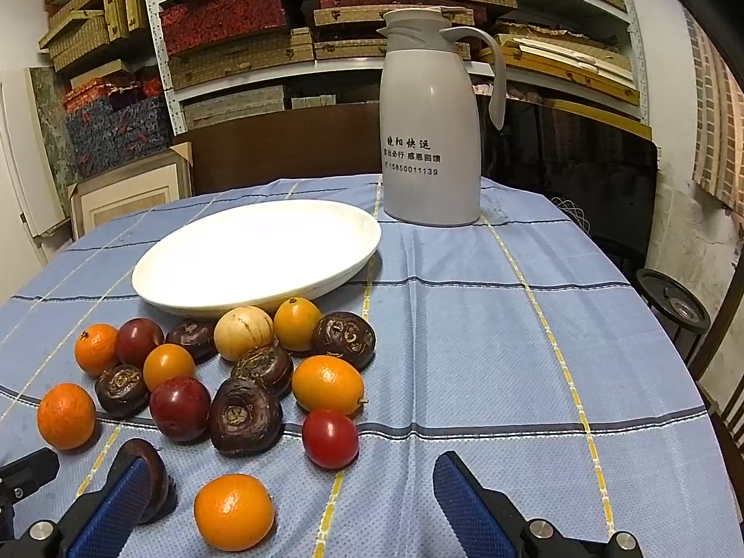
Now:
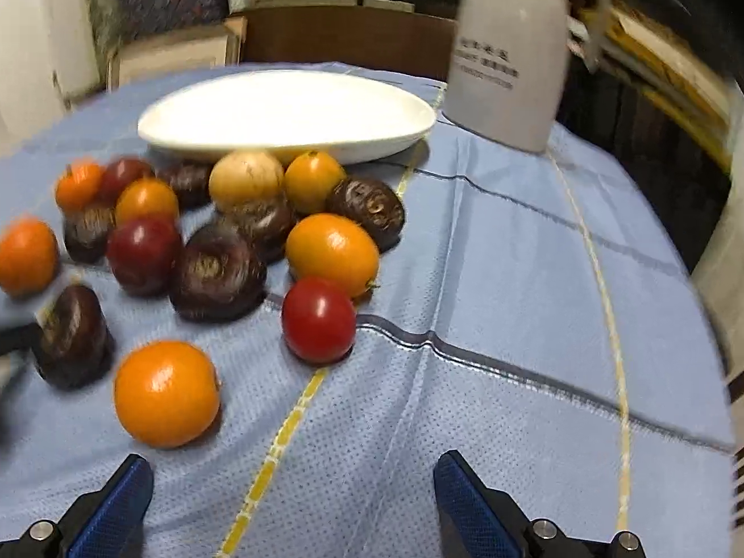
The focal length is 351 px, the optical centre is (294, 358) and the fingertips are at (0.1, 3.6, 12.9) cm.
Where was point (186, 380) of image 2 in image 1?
[249, 500]
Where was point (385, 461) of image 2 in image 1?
[401, 523]
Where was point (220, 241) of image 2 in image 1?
[242, 393]
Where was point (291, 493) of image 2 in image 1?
out of view
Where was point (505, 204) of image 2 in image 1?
[453, 289]
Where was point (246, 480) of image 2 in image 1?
out of view
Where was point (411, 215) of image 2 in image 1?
[379, 332]
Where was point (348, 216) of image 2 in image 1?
[331, 351]
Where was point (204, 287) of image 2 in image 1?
[238, 431]
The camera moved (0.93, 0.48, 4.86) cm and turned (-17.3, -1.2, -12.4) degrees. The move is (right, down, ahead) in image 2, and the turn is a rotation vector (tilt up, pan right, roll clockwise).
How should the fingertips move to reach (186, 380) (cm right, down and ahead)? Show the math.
Match in image 1: (249, 500)
Lens distortion: small
With the camera's turn undone = (249, 500) rotated by (17.3, 1.2, 12.4) degrees = (243, 377)
Shift in x = 243 - 186 = 57 px
Pixels from centre = 243 - 294 = -51 px
Depth = (focal length * move right - pixels from centre * move ahead) / shift = (351 * 0.93 - (-51) * 4.86) / 57 = (326.43 - (-247.86)) / 57 = 574.29 / 57 = 10.1 cm
Right of the camera = (x - centre x) * depth / focal length = (186 - 294) * 10.1 / 351 = -3.1 cm
Down from the camera = (y - centre y) * depth / focal length = (380 - 358) * 10.1 / 351 = 0.6 cm
Offset = (right, down, depth) - fingertips = (-3.1, 0.6, 10.1) - (0.1, 3.6, 12.9) = (-3.2, -3.0, -2.8) cm
If I closed now, would that point be between the fingertips? no
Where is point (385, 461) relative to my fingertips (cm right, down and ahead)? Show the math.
Match in image 1: (401, 523)
Lens distortion: too large to triangulate
Depth: about 11.4 cm
Right of the camera: about 3.1 cm
Down from the camera: about 3.6 cm
Offset = (right, down, depth) - fingertips = (3.1, 3.6, 11.4) - (0.1, 3.6, 12.9) = (3.0, 0.0, -1.5) cm
If I closed now, would that point be between the fingertips? maybe
